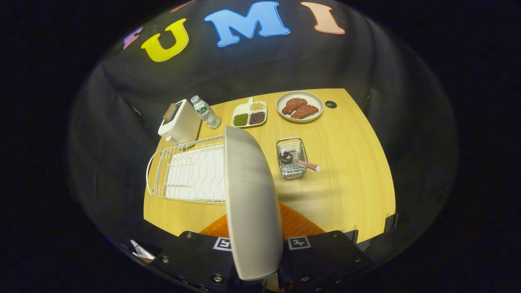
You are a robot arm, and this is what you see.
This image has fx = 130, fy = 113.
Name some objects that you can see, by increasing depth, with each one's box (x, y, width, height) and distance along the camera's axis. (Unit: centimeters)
metal wire basket: [276, 137, 31, 43], 37.4 cm
spoon with red handle: [280, 153, 41, 19], 40.0 cm
white green bottle: [190, 95, 31, 34], 46.8 cm
metal wire basket: [146, 136, 79, 67], 48.2 cm
white toaster: [158, 99, 43, 46], 48.7 cm
brown meat piece: [291, 105, 28, 14], 50.3 cm
brown meat piece: [282, 98, 25, 16], 53.8 cm
white divided plate: [231, 98, 36, 30], 59.3 cm

